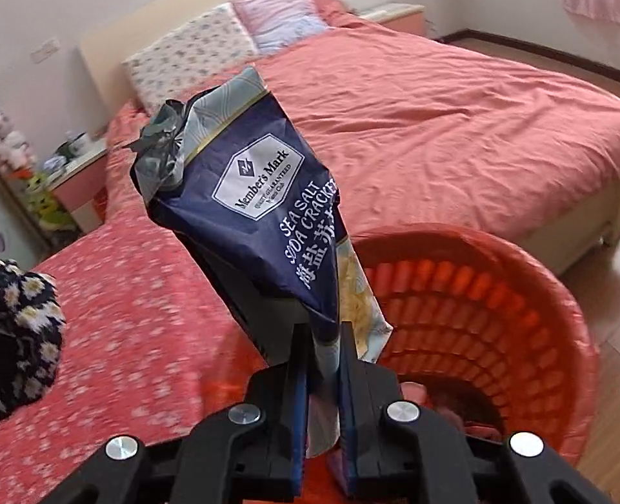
From where the camera sits, does the orange slatted basket at (486, 307) lie nearer than the navy soda cracker wrapper at (260, 197)? Answer: no
Length of the straight line joining the navy soda cracker wrapper at (260, 197) and point (132, 20)? Answer: 225.1cm
How much distance separates the camera from point (83, 208)? Answer: 188.7cm
Camera distance of point (24, 417)? Answer: 26.8cm
If you stretched a string from the orange slatted basket at (486, 307) straight to point (83, 208), how long would it be? Answer: 210.9cm
Find the depth of point (132, 20). Answer: 173.0cm
Is point (607, 208) nearer the camera than point (350, 95), or is it the reverse? Answer: point (607, 208)
Depth-wise, point (388, 38) or point (596, 453): which comes first? Answer: point (596, 453)
